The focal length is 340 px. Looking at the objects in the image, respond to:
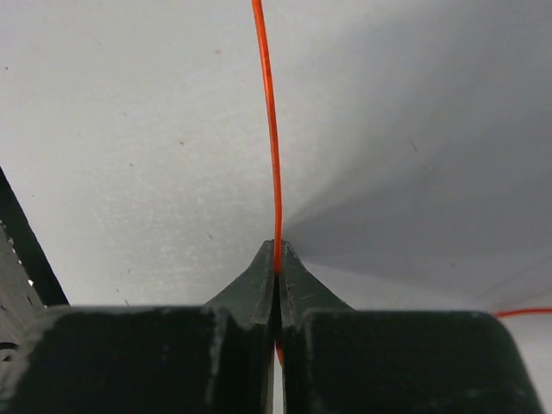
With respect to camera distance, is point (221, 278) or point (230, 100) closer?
point (230, 100)

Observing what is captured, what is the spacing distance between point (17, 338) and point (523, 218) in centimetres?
34.6

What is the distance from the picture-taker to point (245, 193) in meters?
0.15

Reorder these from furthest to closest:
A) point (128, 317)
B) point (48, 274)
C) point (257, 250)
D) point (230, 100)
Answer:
point (48, 274)
point (257, 250)
point (230, 100)
point (128, 317)

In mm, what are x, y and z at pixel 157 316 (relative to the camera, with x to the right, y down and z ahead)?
(-12, 11, 34)

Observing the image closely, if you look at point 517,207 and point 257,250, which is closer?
point 517,207

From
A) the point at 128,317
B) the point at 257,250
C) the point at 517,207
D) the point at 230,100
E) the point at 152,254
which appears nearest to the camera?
the point at 128,317

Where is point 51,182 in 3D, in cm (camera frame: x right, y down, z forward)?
(-13.2, -1.5, 19.3)

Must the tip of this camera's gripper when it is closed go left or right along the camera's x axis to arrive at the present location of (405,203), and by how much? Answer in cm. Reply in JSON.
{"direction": "right", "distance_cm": 4.9}

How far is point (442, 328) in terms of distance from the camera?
33 millimetres

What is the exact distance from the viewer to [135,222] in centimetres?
18.1

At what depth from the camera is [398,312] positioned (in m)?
0.03

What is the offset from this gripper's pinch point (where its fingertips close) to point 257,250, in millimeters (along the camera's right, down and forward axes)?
(-9, 3, 10)

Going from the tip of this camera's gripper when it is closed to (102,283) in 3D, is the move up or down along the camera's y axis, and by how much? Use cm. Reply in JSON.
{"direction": "down", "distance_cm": 3.0}

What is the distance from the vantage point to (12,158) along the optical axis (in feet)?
0.65

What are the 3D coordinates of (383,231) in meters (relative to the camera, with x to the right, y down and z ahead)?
(0.041, 0.009, 0.135)

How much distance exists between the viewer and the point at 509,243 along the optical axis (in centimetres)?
12.0

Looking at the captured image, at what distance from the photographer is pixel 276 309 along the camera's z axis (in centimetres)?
9.5

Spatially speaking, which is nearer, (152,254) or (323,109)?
(323,109)

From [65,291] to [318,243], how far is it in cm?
18.7

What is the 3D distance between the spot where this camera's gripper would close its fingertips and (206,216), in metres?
0.04

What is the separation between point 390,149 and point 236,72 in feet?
0.22

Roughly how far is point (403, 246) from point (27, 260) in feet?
0.80

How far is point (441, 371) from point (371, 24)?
110 mm

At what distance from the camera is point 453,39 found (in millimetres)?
104

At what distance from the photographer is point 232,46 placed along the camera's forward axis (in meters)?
0.13

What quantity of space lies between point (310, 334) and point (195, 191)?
134 mm
